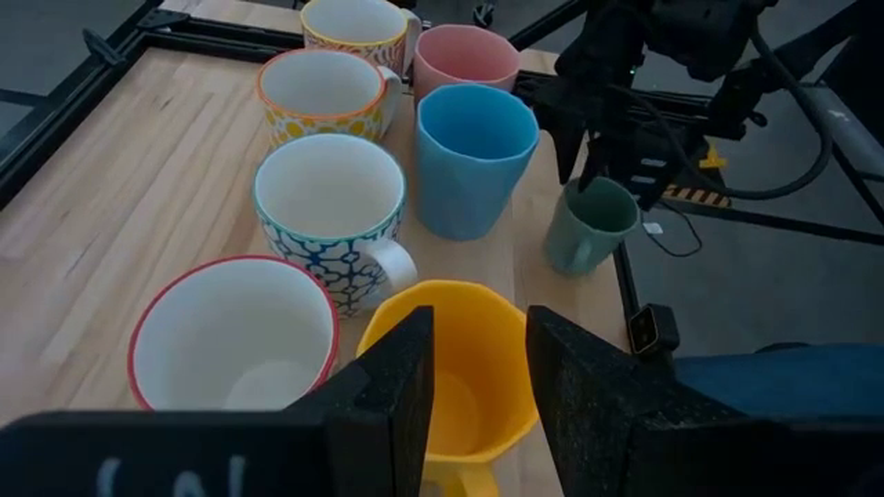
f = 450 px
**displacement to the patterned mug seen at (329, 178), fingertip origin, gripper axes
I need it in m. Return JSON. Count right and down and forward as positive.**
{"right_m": -0.080, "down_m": -0.006, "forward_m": 0.169}

